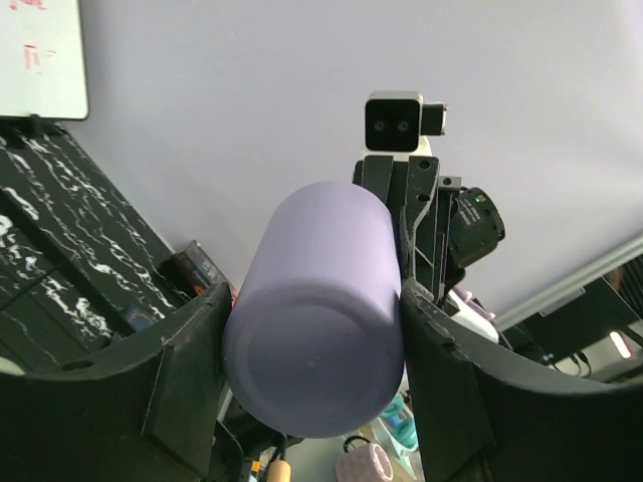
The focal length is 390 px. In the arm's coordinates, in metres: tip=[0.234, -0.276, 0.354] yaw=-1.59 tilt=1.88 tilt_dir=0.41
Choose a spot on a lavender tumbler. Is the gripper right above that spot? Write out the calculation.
Lavender tumbler: pixel (313, 350)
Going straight down, the gripper lands at: (317, 295)
Offset right in the picture ≈ 0.004 m
Offset up in the picture ≈ -0.029 m
Picture right, in the arm's axes = (cos(yaw), sin(yaw)) = (cos(-1.59), sin(-1.59)) = (-0.019, -1.000)
Picture up, in the arm's axes = (-sin(yaw), cos(yaw)) = (1.000, -0.019)
Move = offset right * picture right + offset up * picture up = 0.004 * (-0.019, -1.000) + (-0.029) * (1.000, -0.019) = (-0.029, -0.003) m
New position = tip + move = (0.234, -0.276) + (-0.029, -0.003) = (0.205, -0.279) m
Distance to move = sqrt((-0.029)^2 + (-0.003)^2) = 0.029 m
Lined up (within 0.02 m)? 0.029 >= 0.02, so no
